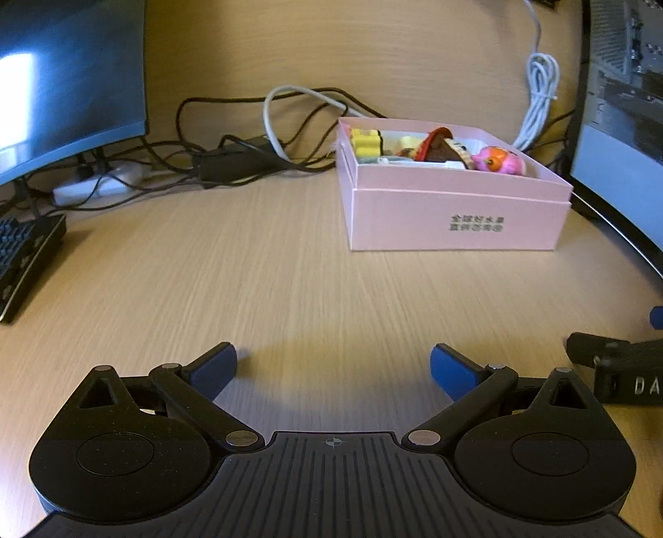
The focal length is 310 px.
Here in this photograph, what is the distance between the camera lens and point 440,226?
0.21m

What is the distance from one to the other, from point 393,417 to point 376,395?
14mm

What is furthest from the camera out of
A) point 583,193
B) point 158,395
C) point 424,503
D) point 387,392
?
point 583,193

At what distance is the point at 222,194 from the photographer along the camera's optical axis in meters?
0.32

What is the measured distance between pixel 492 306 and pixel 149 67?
48.3 cm

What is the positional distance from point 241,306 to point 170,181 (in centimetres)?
27.4

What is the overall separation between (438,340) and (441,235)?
84mm

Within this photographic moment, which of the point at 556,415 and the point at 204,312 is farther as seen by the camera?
the point at 204,312

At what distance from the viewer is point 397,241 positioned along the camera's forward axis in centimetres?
22.0

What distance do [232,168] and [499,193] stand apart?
28.0 centimetres

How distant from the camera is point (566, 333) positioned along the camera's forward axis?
0.16 metres

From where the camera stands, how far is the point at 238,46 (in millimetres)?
300

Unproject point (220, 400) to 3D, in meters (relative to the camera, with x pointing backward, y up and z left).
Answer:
(-0.132, -0.061, 0.054)

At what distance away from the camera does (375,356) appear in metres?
0.15

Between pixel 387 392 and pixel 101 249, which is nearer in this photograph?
pixel 387 392

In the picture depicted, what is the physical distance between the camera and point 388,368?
5.88 inches

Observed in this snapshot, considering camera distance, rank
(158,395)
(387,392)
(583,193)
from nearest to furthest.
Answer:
1. (158,395)
2. (387,392)
3. (583,193)

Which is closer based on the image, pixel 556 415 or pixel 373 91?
pixel 556 415

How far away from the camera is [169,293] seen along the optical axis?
0.629 ft

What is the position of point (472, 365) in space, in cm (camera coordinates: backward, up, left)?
(-9.9, -3.3, -4.9)

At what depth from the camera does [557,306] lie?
0.588ft

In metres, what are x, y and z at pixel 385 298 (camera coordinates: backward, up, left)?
(-0.190, -0.016, -0.032)
